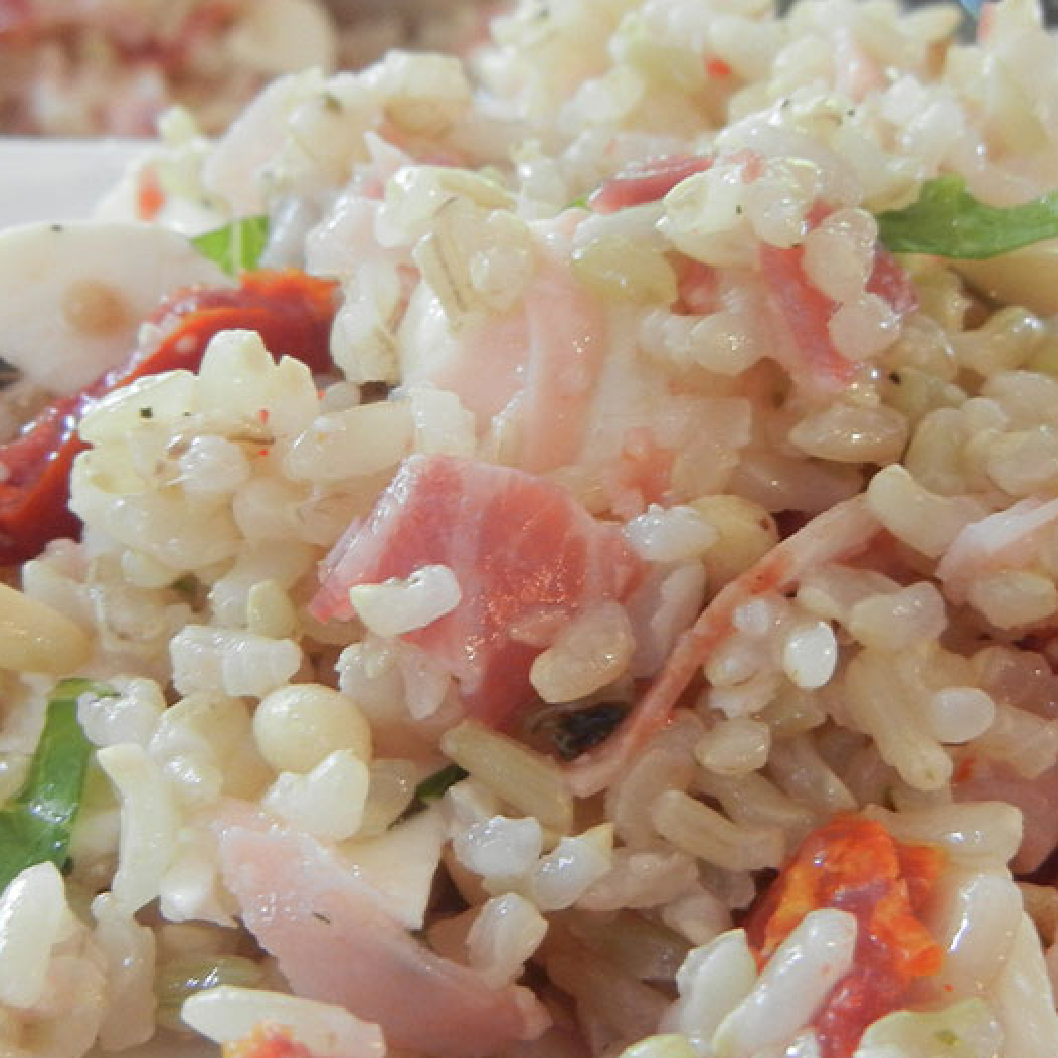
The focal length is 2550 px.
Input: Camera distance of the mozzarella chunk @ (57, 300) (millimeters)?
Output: 168 mm or so.
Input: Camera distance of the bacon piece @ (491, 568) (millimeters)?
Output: 138 mm or so.
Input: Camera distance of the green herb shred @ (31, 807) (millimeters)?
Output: 143 mm or so.
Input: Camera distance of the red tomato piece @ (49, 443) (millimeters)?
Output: 163 mm or so.
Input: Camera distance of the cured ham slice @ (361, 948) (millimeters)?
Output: 133 mm or so.
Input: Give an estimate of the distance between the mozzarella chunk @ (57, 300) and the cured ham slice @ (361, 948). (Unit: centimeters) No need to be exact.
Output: My estimate is 6 cm.
